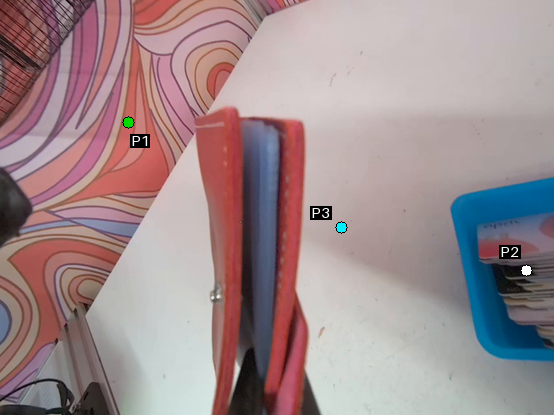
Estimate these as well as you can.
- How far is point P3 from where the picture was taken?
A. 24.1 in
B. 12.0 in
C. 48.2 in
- B
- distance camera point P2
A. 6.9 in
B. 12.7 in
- A
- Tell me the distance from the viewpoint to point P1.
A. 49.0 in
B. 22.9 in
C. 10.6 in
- B
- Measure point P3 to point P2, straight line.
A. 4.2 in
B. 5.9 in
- B
